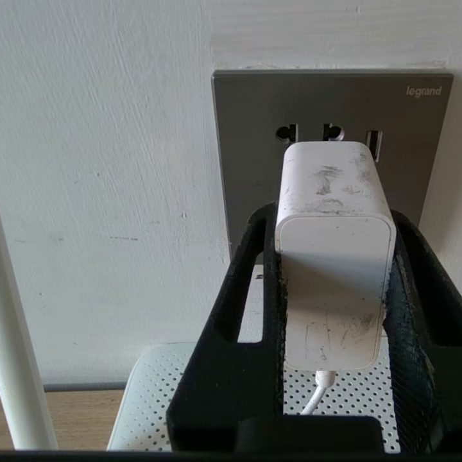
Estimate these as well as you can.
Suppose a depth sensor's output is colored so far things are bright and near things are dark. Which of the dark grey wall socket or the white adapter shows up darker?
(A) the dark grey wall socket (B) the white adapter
(B) the white adapter
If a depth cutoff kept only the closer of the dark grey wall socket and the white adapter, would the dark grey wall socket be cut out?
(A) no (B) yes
(B) yes
